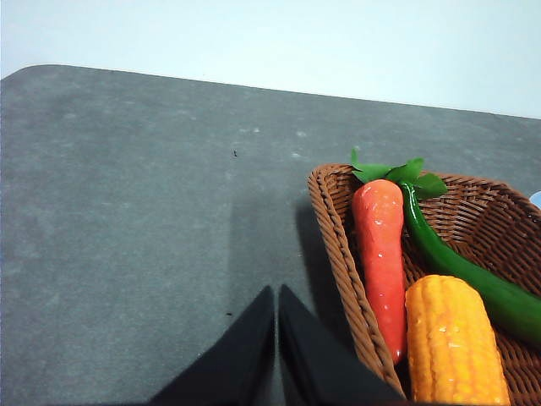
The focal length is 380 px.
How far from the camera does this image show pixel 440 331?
8.05 inches

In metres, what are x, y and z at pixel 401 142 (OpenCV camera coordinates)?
(0.187, -0.093, 0.596)

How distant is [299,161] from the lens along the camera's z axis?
19.19 inches

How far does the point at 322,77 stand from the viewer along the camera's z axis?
726 mm

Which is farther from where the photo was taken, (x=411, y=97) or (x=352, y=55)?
(x=411, y=97)

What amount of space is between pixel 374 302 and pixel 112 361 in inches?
6.43

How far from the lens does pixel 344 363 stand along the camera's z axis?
0.260 feet

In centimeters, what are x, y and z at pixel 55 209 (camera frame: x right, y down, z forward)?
(-19.7, 0.6, 33.7)

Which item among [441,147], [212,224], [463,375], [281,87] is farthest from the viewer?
[281,87]

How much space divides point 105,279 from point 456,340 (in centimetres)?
23.2

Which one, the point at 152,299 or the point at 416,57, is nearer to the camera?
the point at 152,299

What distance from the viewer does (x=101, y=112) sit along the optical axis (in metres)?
0.522

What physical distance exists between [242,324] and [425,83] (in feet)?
2.503

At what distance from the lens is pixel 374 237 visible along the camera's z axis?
10.99 inches

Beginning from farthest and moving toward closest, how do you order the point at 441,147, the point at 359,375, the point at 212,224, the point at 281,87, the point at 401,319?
the point at 281,87
the point at 441,147
the point at 212,224
the point at 401,319
the point at 359,375

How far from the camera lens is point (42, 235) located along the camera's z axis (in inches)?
12.10

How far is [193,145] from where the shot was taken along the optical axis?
484mm

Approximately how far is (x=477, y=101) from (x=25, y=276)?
2.676 feet

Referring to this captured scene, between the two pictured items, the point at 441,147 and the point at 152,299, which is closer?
the point at 152,299

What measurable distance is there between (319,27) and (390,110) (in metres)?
0.201

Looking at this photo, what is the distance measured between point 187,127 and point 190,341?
1.144 feet

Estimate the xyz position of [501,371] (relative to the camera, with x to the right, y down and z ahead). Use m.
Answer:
(0.110, 0.085, 0.193)

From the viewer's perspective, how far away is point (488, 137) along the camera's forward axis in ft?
2.218
